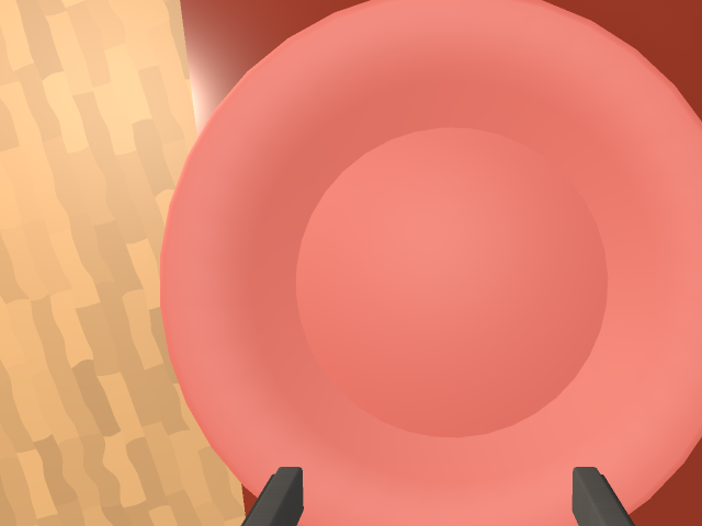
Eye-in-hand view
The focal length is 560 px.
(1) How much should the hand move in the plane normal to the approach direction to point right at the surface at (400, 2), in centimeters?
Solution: 1 cm left and 16 cm up, then it's aligned.
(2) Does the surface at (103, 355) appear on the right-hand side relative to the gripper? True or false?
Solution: False.
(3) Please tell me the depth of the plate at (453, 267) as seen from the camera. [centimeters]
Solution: Somewhere near 25 cm.
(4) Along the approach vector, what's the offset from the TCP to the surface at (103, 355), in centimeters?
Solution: Looks like 10 cm.
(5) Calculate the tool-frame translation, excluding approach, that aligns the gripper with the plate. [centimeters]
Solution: It needs 1 cm right and 5 cm up.
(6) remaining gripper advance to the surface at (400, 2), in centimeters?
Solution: About 8 cm, forward only.
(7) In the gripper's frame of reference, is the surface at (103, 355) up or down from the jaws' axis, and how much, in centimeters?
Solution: 1 cm up in the tool frame.
